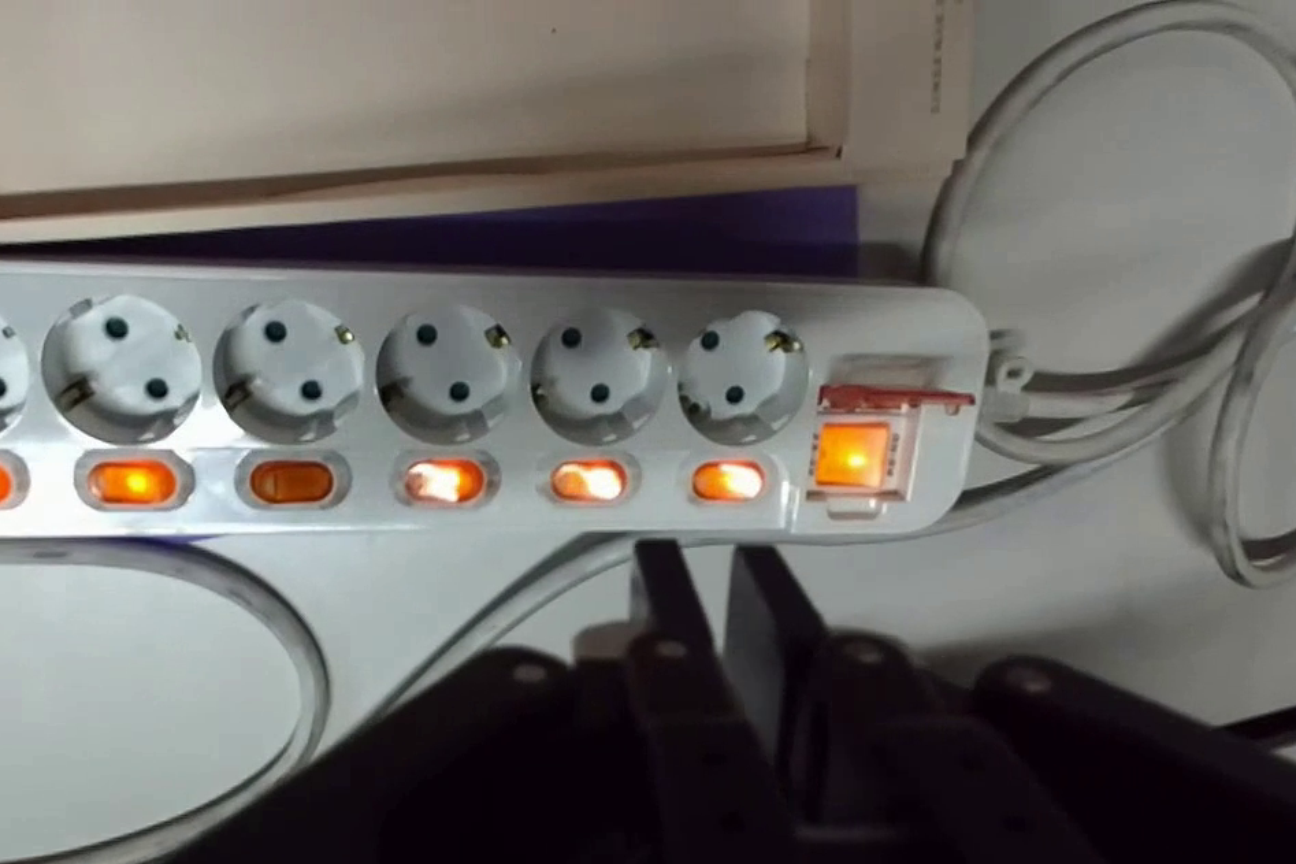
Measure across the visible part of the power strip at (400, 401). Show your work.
Actual span ≈ 7.3 cm
Opposite edges: (400, 271), (400, 529)
Span in the image = 529 − 271 = 258 px
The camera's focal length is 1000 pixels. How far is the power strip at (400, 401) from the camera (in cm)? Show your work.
Depth = focal length × actual span ÷ span in the image = 1000 × 7.3 ÷ 258 = 28.3 cm
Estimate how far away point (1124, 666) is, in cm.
39.4
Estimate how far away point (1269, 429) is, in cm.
36.8
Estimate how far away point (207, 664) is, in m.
0.33
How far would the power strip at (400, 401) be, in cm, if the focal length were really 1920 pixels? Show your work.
Depth = focal length × actual span ÷ span in the image = 1920 × 7.3 ÷ 258 = 54.3 cm
